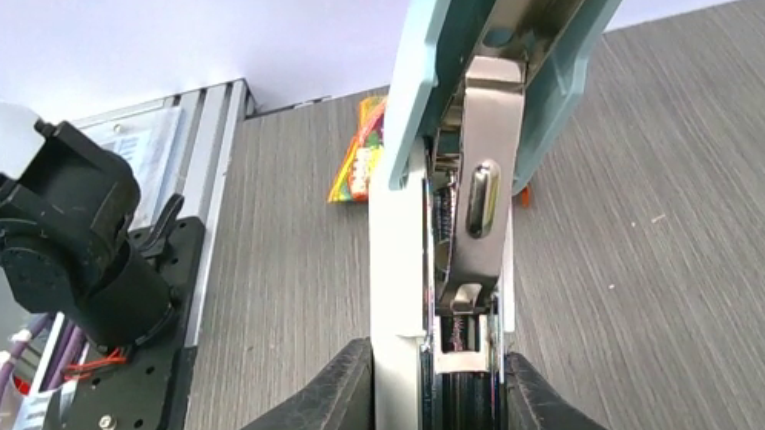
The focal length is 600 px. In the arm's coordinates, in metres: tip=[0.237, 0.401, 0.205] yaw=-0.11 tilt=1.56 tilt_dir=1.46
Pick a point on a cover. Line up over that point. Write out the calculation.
Cover: at (446, 60)
Going straight down, the gripper lands at: (436, 362)
Error right in the picture ~ 0.014 m
Error up in the picture ~ 0.021 m
Picture right, in the arm's axes = (cos(yaw), sin(yaw)) = (cos(-0.11), sin(-0.11)) = (0.994, -0.110)
Picture up, in the arm's axes = (-sin(yaw), cos(yaw)) = (0.110, 0.994)
Move = error right * picture right + error up * picture up = 0.014 * (0.994, -0.110) + 0.021 * (0.110, 0.994) = (0.016, 0.019) m
Goal = tip + move = (0.237, 0.401) + (0.016, 0.019) = (0.253, 0.420) m
Distance to move = sqrt(0.016**2 + 0.019**2) = 0.025 m
Lined up before the move (within 0.02 m)? 0.025 >= 0.02, so no
